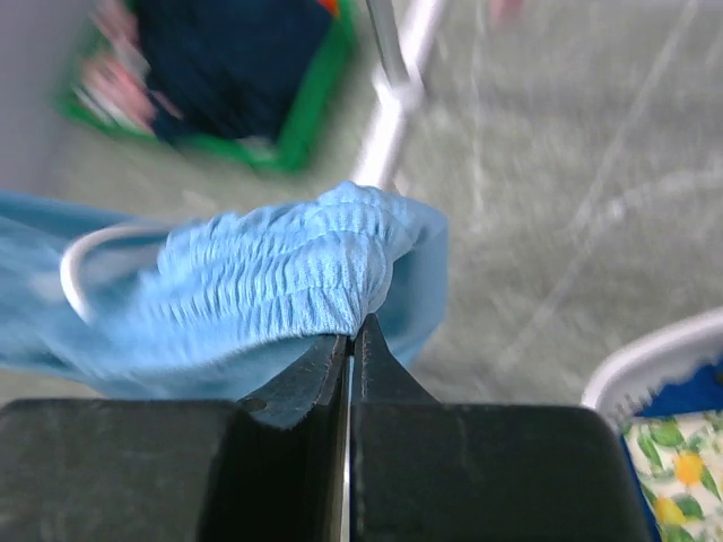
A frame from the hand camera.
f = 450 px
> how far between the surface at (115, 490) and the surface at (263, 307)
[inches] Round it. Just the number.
5
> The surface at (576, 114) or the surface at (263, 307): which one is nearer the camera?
surface at (263, 307)
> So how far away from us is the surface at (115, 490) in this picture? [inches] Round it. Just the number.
1
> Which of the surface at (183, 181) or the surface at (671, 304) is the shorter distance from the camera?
surface at (671, 304)
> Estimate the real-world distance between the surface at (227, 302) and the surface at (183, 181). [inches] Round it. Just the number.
19
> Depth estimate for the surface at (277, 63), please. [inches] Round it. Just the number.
19
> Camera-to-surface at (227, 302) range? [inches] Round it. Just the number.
6
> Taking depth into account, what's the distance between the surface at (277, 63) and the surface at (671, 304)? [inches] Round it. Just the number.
19
